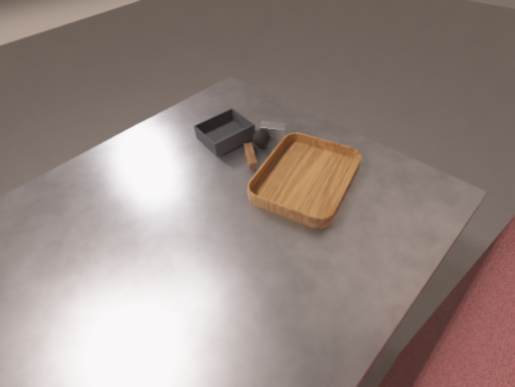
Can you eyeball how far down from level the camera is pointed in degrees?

47 deg

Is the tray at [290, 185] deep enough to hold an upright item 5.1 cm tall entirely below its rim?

Nope

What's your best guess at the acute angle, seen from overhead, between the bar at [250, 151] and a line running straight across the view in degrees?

80 deg

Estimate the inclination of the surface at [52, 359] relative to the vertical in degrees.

90 deg

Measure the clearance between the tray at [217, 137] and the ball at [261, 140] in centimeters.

1.5 cm

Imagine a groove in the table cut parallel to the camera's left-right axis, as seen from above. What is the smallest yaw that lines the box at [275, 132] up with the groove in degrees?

14 deg

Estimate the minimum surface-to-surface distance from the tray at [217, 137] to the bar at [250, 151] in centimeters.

2.0 cm

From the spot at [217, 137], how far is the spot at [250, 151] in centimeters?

12.0 cm

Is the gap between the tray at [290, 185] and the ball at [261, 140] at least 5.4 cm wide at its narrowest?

Nope

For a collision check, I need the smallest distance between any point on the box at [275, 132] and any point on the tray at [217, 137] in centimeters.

1.3 cm

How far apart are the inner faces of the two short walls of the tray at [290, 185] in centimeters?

22.3 cm

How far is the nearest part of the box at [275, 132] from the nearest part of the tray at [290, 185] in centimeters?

1.4 cm

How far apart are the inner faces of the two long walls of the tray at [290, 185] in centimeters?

18.1 cm

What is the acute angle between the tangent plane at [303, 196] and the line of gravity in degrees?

90 deg

